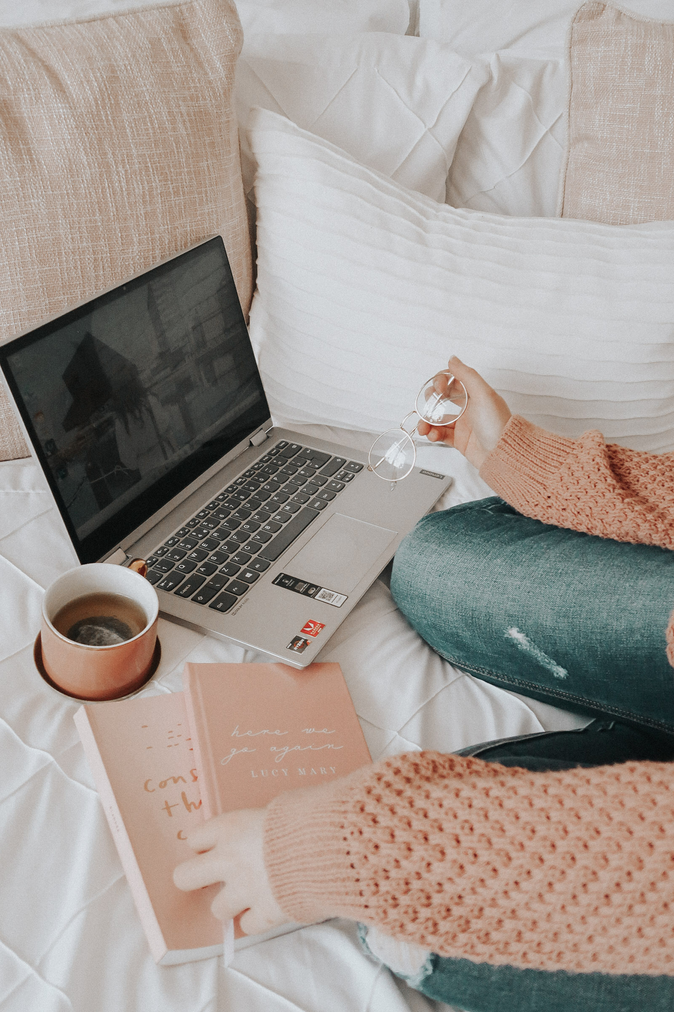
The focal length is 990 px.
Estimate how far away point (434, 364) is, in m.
1.080
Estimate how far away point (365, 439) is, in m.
1.176
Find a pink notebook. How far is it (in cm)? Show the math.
Location: (152, 816)
Edges: (125, 701), (186, 959)
Apparent span = √((186 − 125)² + (959 − 701)²) = 265 px
Actual span ≈ 19.7 cm
Depth = focal length × actual span ÷ apparent span = 990 × 19.7 ÷ 265 = 73.6 cm
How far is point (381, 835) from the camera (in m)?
0.654
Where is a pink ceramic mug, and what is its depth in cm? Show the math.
Location: (98, 659)
Edges: (93, 698), (105, 563)
Apparent span = √((105 − 93)² + (698 − 563)²) = 136 px
Actual span ≈ 11.0 cm
Depth = focal length × actual span ÷ apparent span = 990 × 11.0 ÷ 136 = 80.1 cm
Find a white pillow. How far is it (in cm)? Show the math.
Location: (364, 99)
Edges: (236, 71), (465, 119)
Apparent span = √((465 − 236)² + (119 − 71)²) = 234 px
Actual span ≈ 27.9 cm
Depth = focal length × actual span ÷ apparent span = 990 × 27.9 ÷ 234 = 118.0 cm
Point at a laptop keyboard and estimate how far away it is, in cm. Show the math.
Location: (250, 524)
Edges: (159, 589), (345, 458)
Apparent span = √((345 − 159)² + (589 − 458)²) = 228 px
Actual span ≈ 23.0 cm
Depth = focal length × actual span ÷ apparent span = 990 × 23.0 ÷ 228 = 99.9 cm
